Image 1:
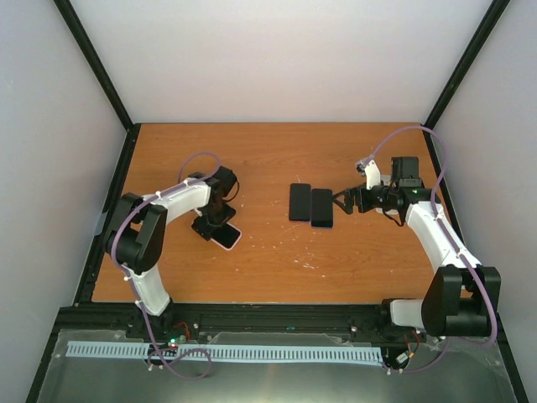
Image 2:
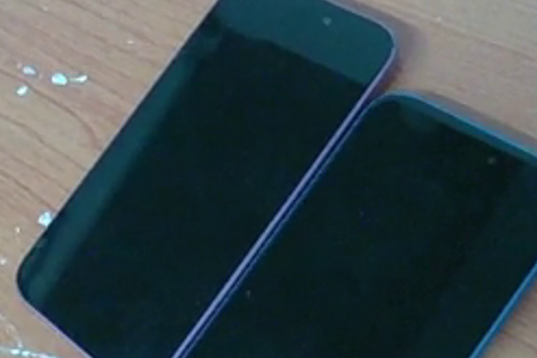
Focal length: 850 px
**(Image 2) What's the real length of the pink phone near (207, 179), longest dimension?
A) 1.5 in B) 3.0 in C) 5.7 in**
C

